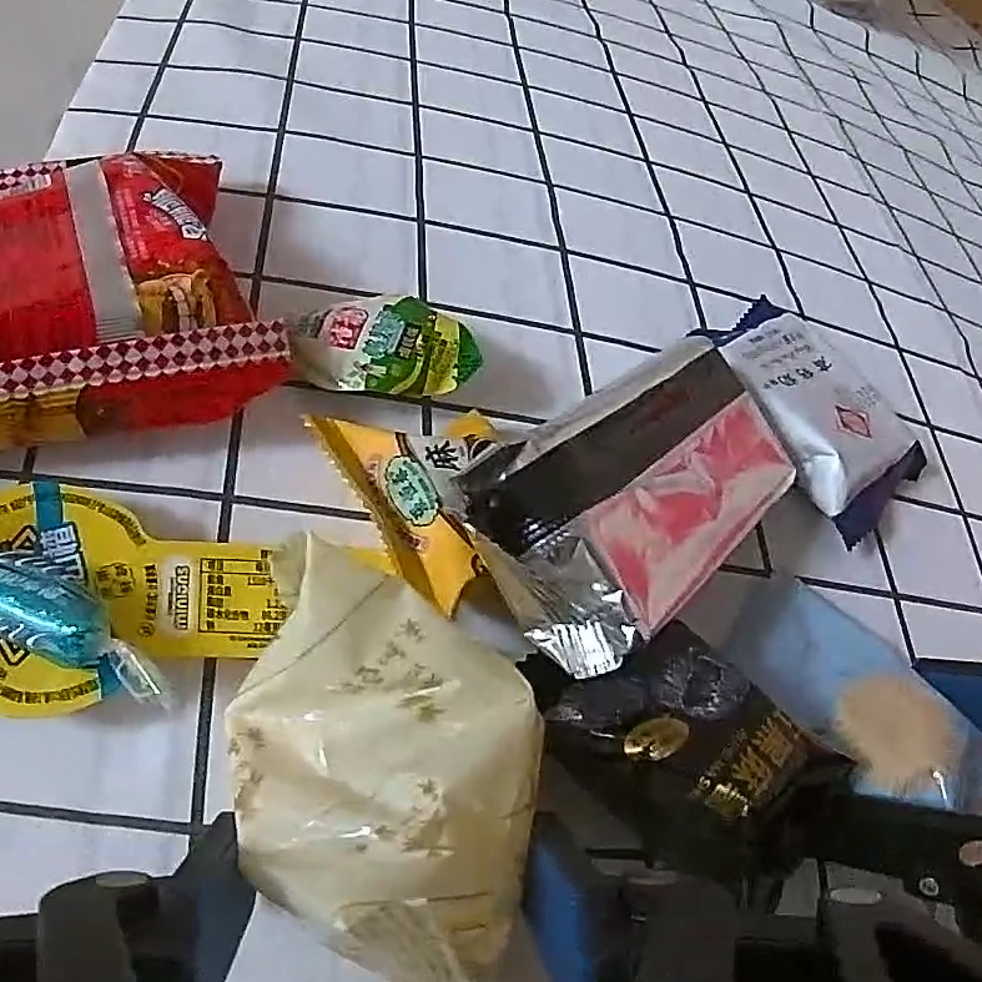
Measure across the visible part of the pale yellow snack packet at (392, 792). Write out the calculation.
True span ≈ 4.6 cm
Edges: (229, 768), (533, 814)
Span in pixels = √((533 − 229)² + (814 − 768)²) = 307 px
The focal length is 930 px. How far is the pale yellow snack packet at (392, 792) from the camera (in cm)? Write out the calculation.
Distance = focal length × true span / span in pixels = 930 × 4.6 / 307 = 13.9 cm
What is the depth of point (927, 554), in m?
0.262
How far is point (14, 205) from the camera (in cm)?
20.6
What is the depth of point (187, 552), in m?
0.192
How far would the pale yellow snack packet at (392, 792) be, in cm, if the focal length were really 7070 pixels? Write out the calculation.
Distance = focal length × true span / span in pixels = 7070 × 4.6 / 307 = 105.9 cm
